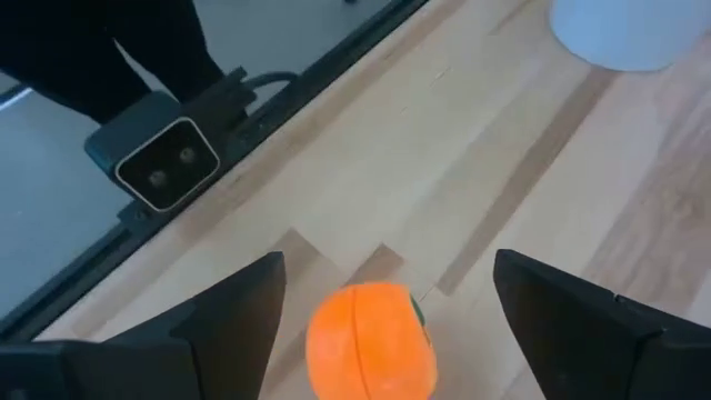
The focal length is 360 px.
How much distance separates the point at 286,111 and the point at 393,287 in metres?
0.137

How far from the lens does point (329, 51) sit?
25.4cm

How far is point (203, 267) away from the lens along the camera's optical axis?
0.190 m

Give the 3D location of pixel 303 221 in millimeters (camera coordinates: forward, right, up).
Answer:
(200, -30, -10)

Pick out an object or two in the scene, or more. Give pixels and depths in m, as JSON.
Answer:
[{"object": "orange toy fruit", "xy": [369, 338], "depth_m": 0.129}]

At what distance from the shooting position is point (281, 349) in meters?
0.172

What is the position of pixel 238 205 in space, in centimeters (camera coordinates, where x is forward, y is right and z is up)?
(20.6, -6.8, -0.1)

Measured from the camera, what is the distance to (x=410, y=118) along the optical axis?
22.9 cm

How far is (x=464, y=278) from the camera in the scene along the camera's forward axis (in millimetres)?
184

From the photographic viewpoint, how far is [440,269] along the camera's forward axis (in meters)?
0.186

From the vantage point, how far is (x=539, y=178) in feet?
0.682

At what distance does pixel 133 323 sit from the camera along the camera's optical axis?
178 millimetres

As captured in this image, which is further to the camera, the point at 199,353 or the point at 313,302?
the point at 313,302

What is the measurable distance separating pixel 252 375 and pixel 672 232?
0.729 feet

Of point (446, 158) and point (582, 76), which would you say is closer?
point (446, 158)

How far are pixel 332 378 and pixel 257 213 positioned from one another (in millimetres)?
107

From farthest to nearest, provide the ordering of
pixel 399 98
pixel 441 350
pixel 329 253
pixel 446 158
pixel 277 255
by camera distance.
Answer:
pixel 399 98
pixel 446 158
pixel 329 253
pixel 441 350
pixel 277 255

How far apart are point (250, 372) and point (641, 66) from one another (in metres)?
0.291
